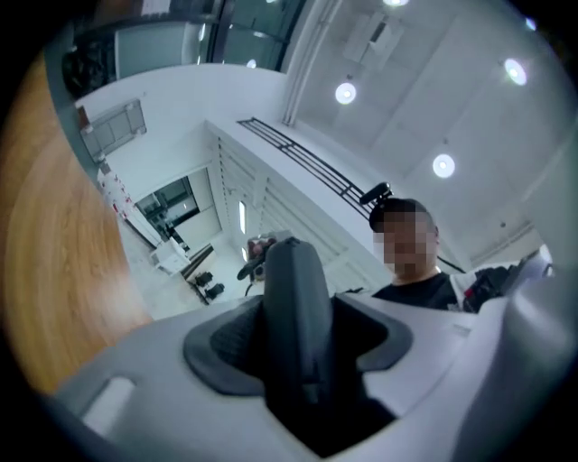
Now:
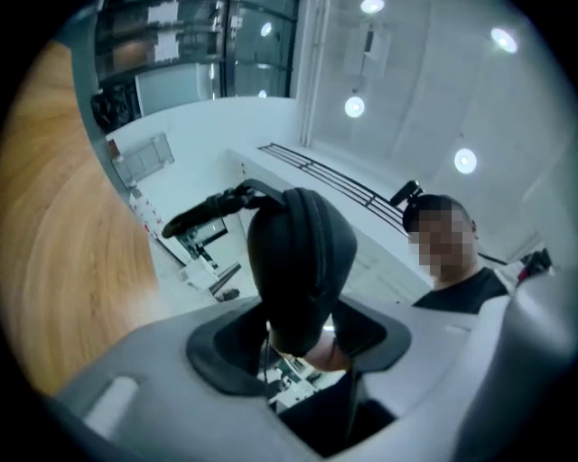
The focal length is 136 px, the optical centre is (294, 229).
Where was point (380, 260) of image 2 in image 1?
[349, 247]
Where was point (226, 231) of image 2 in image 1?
[198, 210]
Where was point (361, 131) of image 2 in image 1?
[348, 118]
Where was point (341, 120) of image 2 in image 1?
[329, 104]
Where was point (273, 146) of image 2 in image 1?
[254, 121]
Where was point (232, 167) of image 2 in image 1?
[208, 141]
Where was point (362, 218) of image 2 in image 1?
[336, 207]
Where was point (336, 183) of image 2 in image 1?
[314, 169]
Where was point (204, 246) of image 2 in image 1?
[175, 227]
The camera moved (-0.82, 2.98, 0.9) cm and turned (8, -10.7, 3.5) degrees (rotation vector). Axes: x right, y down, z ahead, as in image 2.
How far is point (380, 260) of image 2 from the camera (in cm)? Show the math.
In image 1: (349, 247)
Lens distortion: too large to triangulate
Estimated depth ≈ 155.6 cm
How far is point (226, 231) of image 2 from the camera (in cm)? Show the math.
In image 1: (198, 210)
Lens distortion: too large to triangulate
Estimated depth ≈ 434.2 cm
